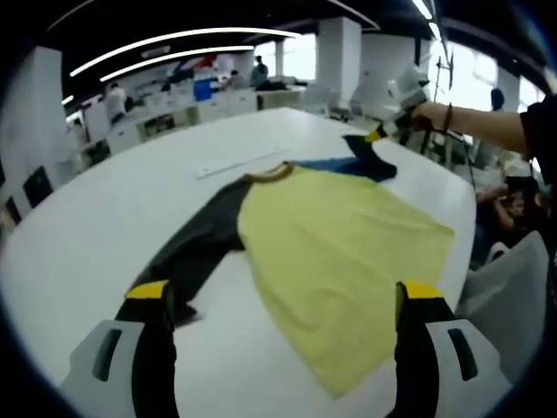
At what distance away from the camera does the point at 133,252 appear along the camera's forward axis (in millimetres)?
263

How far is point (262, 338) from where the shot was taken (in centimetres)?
17.8

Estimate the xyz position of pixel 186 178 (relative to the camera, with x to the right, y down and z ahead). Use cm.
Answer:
(-23.8, -7.7, 44.9)

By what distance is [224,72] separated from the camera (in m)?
4.855

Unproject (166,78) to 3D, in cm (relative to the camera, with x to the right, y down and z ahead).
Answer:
(-361.8, -410.7, 424.9)

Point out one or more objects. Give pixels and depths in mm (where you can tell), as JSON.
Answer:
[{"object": "yellow shirt", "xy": [339, 254], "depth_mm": 264}, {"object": "blue sleeve", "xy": [361, 159]}, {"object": "white table", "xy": [106, 209]}]

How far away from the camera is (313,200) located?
36.1 centimetres

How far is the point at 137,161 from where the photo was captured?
1.888 feet

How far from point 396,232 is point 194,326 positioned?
13.55 inches

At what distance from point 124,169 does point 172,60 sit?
20.932 feet

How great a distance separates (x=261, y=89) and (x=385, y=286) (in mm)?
2880

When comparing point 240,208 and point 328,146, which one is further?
point 328,146

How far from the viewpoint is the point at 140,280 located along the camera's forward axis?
0.219 m

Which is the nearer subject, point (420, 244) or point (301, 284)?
point (301, 284)

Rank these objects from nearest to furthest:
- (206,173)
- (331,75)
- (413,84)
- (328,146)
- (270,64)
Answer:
1. (413,84)
2. (206,173)
3. (328,146)
4. (331,75)
5. (270,64)

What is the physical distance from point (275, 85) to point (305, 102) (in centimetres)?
55.2

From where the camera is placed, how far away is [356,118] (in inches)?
121.08

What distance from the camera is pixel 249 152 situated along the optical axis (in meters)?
0.556
